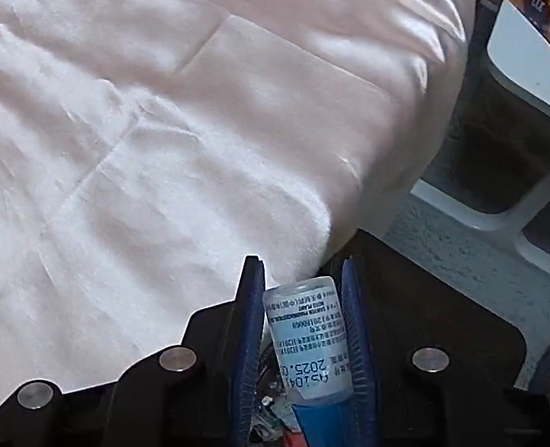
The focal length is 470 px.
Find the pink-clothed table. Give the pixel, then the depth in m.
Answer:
(1, 89), 0.201 m

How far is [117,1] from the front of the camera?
236 mm

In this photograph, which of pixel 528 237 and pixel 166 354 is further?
pixel 528 237

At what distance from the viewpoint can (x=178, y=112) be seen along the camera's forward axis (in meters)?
0.209

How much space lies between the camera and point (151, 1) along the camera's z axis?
23.9 centimetres

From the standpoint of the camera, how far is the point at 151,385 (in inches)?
3.00

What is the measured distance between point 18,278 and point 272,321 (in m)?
0.114

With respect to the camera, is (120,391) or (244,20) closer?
(120,391)

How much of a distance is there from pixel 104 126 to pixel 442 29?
20.4 centimetres

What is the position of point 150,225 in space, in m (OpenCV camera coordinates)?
(-0.050, 0.002, 0.184)

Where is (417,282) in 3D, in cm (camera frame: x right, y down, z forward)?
(11.3, 4.9, 36.3)

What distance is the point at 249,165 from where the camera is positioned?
0.202 metres

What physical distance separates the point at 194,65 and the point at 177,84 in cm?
1.5

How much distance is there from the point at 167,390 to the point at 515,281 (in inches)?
26.25

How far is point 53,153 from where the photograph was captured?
0.191 meters

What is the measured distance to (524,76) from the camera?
438 mm

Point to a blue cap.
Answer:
(336, 442)

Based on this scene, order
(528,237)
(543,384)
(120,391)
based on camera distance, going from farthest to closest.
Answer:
1. (528,237)
2. (543,384)
3. (120,391)

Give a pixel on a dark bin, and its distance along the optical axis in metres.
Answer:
(422, 294), 0.362 metres

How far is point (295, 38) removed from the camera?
23.9 cm
